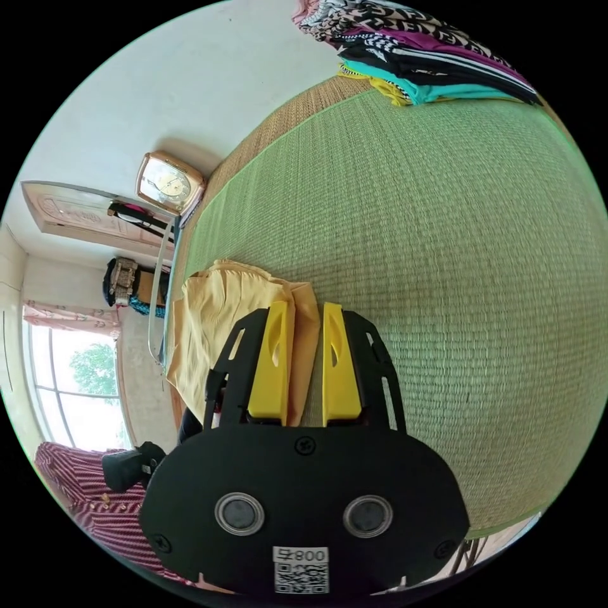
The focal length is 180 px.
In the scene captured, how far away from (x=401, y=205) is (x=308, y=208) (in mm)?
152

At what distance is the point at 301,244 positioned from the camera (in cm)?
26.8

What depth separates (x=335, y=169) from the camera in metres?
0.240

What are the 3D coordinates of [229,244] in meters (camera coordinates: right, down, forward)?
(-0.193, -0.178, 0.434)

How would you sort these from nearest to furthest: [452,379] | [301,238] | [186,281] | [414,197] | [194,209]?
[452,379], [414,197], [301,238], [186,281], [194,209]

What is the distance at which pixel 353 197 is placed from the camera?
0.217 meters

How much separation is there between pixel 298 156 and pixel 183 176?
0.811 metres

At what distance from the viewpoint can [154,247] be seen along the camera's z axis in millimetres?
1691

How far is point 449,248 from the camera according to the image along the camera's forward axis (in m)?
0.139

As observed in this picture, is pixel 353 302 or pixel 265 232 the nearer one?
pixel 353 302

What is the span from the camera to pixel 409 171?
0.540 ft

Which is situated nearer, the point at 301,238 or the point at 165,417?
the point at 301,238

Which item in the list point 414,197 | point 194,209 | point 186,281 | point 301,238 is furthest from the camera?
point 194,209

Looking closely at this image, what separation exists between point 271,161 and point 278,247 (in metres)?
0.290

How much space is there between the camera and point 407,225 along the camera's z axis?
0.170 meters

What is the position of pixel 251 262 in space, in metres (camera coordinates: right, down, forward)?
(-0.105, -0.100, 0.353)

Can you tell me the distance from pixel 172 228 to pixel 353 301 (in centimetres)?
141.3

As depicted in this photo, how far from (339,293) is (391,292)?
64mm

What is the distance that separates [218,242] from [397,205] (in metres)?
0.491

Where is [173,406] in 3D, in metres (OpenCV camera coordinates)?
(-2.465, 1.868, 2.582)

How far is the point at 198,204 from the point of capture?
77.5 centimetres

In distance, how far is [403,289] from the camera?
0.559ft

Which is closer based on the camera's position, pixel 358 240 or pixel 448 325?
pixel 448 325
